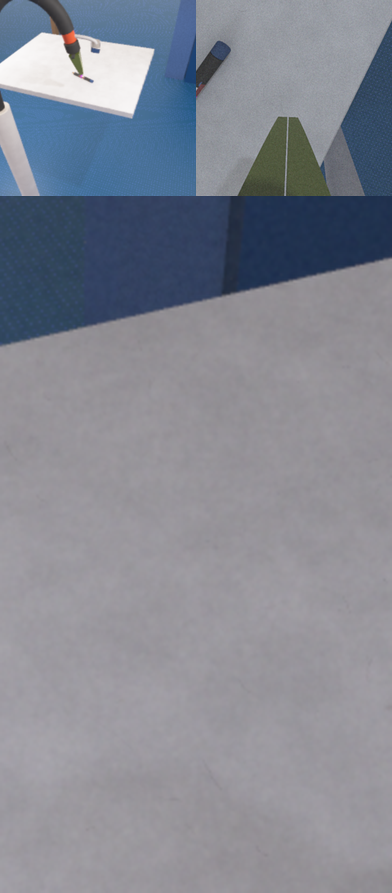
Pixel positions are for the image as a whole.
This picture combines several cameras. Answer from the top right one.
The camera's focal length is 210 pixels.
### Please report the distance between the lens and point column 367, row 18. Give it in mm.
202 millimeters

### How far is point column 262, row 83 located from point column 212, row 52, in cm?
5.9 centimeters

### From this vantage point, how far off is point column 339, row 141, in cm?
73.0 centimeters

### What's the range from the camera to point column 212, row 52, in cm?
20.7 centimeters

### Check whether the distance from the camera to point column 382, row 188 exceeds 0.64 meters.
yes

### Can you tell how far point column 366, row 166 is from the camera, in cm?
111.4 centimeters

